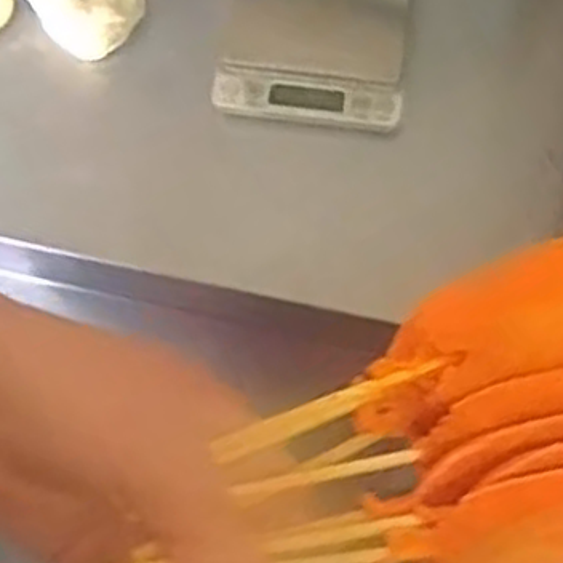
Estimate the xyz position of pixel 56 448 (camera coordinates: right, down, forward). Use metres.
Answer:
(-0.063, 0.047, 0.311)

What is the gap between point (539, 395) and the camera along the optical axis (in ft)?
1.140

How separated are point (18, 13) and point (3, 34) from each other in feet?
0.047

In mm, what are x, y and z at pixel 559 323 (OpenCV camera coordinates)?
(98, 15, 365)

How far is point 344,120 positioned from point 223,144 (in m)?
0.068

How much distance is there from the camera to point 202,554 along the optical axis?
0.303 m

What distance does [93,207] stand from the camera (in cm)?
57.6

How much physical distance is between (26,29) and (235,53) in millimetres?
123

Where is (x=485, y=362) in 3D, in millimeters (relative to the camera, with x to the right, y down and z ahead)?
(68, 27, 350)

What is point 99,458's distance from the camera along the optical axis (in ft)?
1.010

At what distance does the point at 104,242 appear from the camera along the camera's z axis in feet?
1.890

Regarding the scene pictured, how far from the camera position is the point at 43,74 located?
600mm

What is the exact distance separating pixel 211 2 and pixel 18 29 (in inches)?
4.40

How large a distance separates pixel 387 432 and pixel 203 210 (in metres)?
0.249

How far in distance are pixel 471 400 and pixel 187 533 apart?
0.331 ft

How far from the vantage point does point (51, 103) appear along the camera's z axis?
595 millimetres

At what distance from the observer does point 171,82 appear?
1.921ft

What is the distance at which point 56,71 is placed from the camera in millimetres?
601
